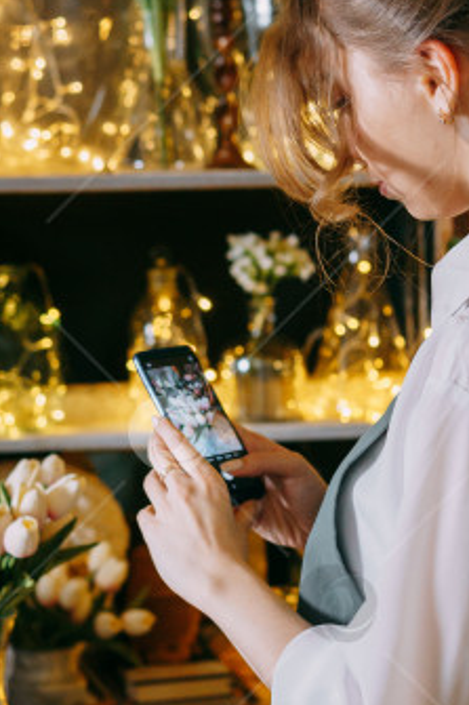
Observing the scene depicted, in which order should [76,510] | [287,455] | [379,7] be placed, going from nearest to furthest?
[379,7]
[287,455]
[76,510]

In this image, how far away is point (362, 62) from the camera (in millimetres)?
1156

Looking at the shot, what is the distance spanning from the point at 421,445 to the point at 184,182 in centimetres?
124

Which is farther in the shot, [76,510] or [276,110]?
[76,510]

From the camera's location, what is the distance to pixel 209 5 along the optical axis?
2271mm

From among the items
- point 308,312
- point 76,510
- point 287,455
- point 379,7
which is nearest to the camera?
point 379,7

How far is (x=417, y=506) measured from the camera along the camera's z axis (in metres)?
1.00

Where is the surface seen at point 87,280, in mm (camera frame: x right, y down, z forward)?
(-242, -118, 2545)

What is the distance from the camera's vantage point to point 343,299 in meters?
2.30

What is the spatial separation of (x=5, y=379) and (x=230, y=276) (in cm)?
47

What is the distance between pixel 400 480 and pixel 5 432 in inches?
49.4

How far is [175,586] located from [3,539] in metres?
0.51

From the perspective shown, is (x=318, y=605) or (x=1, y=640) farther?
(x=1, y=640)

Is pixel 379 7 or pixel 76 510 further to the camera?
pixel 76 510

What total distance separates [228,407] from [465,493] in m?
1.31

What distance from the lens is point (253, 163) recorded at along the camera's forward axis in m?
2.24

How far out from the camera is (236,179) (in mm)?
2196

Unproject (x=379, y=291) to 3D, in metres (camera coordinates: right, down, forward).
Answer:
(0.22, -0.09, 2.30)

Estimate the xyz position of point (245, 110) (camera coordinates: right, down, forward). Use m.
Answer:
(0.02, -0.35, 2.22)

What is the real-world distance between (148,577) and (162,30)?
0.83 m

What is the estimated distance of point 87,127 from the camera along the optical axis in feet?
7.39

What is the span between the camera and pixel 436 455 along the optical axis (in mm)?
996

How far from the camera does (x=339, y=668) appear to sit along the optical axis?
1.05m
